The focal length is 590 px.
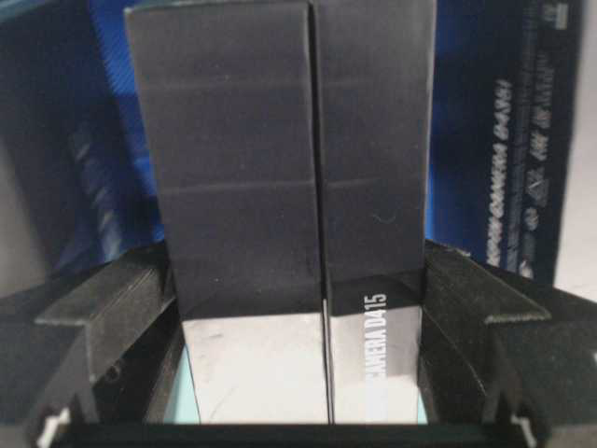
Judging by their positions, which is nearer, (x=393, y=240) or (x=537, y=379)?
(x=537, y=379)

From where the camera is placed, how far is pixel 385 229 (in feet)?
0.40

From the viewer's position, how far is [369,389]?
0.14 m

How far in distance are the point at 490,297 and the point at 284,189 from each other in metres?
0.04

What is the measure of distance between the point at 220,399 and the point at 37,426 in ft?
0.18

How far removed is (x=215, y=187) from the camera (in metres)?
0.11

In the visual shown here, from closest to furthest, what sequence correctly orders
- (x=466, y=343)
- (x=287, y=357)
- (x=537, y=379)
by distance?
(x=537, y=379) → (x=466, y=343) → (x=287, y=357)

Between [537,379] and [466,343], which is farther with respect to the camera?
[466,343]

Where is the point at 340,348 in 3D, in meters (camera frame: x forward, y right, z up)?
(0.132, 0.011, -0.029)

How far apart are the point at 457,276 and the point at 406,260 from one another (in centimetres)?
1.1

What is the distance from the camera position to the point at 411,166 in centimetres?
11.5

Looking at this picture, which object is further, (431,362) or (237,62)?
(431,362)

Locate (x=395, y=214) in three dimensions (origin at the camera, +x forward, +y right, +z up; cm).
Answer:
(11.9, 2.1, 0.1)

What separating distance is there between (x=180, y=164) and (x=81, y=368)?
4.0cm

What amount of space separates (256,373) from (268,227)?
3.6cm

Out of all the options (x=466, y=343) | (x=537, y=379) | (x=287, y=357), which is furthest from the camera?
(x=287, y=357)

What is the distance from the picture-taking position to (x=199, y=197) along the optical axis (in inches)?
4.49

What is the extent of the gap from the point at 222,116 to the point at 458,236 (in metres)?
0.13

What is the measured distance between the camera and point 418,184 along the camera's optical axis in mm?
117

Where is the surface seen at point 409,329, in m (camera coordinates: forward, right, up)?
(0.131, 0.026, -0.024)

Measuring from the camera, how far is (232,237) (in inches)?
4.66

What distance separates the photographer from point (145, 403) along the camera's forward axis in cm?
12.8

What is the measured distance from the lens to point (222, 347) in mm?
129
